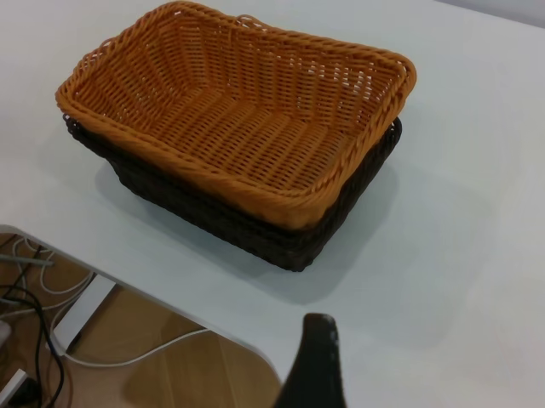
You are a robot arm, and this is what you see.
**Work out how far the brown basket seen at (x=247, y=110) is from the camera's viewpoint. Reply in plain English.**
The depth of the brown basket seen at (x=247, y=110) is 0.580 meters.

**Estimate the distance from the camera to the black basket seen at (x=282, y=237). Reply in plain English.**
The black basket seen at (x=282, y=237) has a depth from the camera of 0.424 meters.

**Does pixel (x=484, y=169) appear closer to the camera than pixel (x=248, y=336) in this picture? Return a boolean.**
false

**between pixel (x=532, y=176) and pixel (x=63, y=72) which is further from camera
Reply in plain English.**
Measured from the camera, the farther of pixel (x=532, y=176) and pixel (x=63, y=72) is pixel (x=63, y=72).

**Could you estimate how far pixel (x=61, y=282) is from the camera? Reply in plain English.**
Seen from the camera, pixel (x=61, y=282) lies at a depth of 1.429 meters.

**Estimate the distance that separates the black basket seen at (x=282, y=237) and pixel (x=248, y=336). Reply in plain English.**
A string stretched from the black basket seen at (x=282, y=237) to pixel (x=248, y=336) would measure 0.111 meters.

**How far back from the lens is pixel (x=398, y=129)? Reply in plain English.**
The photo places pixel (x=398, y=129) at a depth of 0.473 meters.

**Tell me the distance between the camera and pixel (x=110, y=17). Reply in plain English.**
In this image, the depth of pixel (x=110, y=17) is roughly 0.746 meters.

